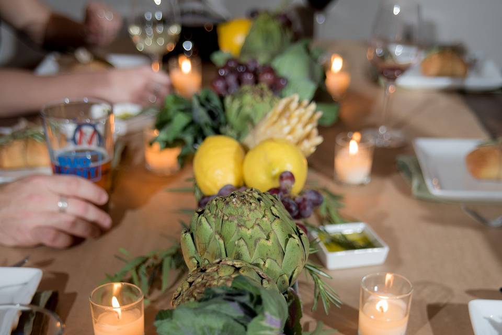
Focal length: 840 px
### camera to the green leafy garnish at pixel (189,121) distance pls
1059 millimeters.

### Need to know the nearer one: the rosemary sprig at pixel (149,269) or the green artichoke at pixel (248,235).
The green artichoke.

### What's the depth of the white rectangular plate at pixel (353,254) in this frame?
891 millimeters.

